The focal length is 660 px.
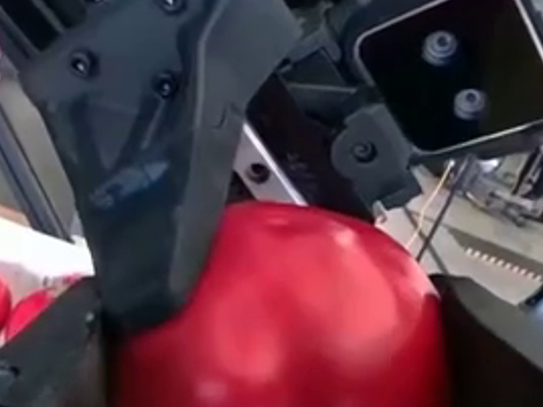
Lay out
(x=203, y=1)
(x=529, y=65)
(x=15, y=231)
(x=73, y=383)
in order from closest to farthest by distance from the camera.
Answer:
(x=73, y=383) → (x=203, y=1) → (x=529, y=65) → (x=15, y=231)

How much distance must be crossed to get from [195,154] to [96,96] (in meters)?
0.034

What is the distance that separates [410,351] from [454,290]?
16 mm

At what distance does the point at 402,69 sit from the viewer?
7.23 inches

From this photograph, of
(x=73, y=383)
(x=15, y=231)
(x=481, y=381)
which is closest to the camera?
(x=73, y=383)

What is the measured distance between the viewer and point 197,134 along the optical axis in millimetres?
116

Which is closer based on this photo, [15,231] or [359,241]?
[359,241]

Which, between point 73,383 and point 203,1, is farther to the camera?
point 203,1

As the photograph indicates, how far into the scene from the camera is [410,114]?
0.191m

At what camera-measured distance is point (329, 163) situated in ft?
0.590

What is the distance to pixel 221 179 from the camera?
0.375ft

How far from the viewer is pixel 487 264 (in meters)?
4.195

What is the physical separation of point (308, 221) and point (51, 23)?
8.2 centimetres

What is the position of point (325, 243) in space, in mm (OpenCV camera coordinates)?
(8, 6, 103)

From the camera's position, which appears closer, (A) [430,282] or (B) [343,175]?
(A) [430,282]

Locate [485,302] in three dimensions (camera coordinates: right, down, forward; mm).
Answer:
(32, 15, 103)

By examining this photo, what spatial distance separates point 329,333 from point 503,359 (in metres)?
0.023

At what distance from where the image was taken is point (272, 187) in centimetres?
17.5

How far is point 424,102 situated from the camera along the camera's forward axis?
188 mm

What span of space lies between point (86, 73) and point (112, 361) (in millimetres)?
65

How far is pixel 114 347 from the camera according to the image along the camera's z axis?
94 mm

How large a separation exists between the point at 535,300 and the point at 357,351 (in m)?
4.015

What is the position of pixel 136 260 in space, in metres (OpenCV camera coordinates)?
(-0.021, 0.009, 0.103)
